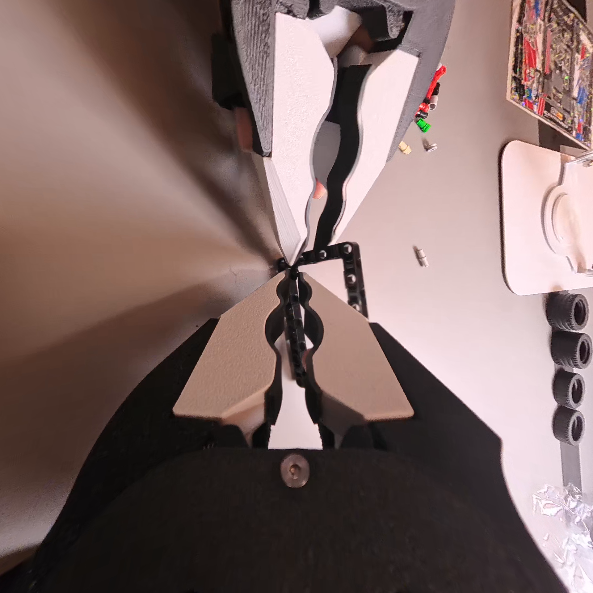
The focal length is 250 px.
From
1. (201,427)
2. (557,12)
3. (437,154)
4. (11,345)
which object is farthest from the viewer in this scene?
(557,12)

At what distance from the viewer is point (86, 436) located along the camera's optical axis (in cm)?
12.8

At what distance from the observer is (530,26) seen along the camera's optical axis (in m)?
0.283

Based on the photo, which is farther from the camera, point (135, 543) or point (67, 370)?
point (67, 370)

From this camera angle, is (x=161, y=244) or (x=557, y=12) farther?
(x=557, y=12)

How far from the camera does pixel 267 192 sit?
118 mm

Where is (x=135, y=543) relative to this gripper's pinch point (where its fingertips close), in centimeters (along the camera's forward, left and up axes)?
(-11.2, 2.6, -5.5)

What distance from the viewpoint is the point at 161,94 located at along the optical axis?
14.1 centimetres

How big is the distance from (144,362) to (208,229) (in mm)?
85

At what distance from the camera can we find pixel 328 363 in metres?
0.077

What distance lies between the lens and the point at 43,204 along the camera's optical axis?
0.122 meters

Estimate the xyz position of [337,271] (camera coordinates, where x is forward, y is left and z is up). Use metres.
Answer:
(0.187, -0.031, 0.019)

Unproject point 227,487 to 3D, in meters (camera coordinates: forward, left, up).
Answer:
(0.047, 0.013, -0.036)

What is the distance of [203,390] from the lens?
0.227 ft

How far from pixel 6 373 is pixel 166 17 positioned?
0.206 m

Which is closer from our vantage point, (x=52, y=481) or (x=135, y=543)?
(x=135, y=543)

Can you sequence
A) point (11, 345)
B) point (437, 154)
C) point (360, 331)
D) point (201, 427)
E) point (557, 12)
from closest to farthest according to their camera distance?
point (201, 427), point (360, 331), point (11, 345), point (437, 154), point (557, 12)

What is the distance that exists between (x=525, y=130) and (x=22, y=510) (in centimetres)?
51.1

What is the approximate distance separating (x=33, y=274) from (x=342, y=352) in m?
0.150

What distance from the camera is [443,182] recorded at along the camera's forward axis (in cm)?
23.1

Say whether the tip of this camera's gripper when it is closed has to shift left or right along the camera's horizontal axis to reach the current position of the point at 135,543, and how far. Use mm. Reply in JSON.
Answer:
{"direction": "left", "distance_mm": 26}

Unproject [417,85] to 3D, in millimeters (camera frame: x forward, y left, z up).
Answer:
(111, -54, 94)

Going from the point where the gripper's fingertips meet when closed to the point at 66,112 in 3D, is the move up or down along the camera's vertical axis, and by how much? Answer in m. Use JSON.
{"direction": "up", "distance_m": 0.078}

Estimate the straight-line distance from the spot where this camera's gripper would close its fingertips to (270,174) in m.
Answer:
0.060

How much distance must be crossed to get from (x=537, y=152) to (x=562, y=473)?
0.399 metres

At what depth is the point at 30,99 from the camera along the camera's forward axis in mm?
120

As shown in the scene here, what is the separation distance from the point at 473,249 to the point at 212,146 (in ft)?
0.825
